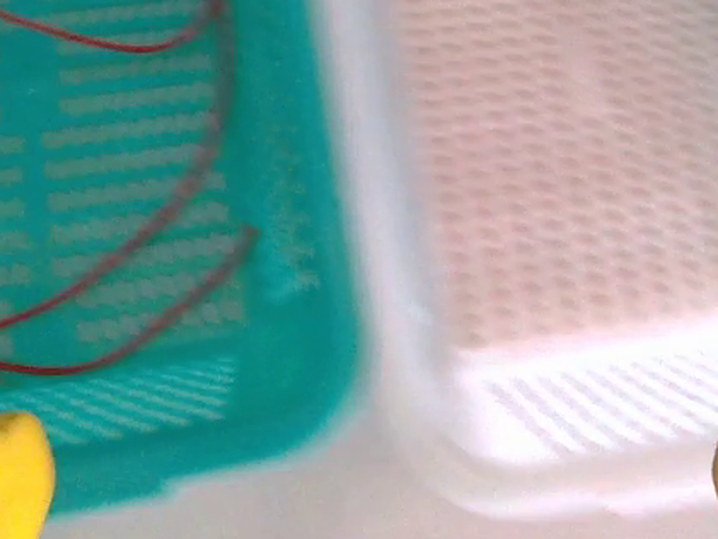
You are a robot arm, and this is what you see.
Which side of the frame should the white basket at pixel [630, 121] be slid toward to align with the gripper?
left
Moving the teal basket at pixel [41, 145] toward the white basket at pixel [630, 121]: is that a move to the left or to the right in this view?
right
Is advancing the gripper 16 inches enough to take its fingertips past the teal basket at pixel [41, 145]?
yes
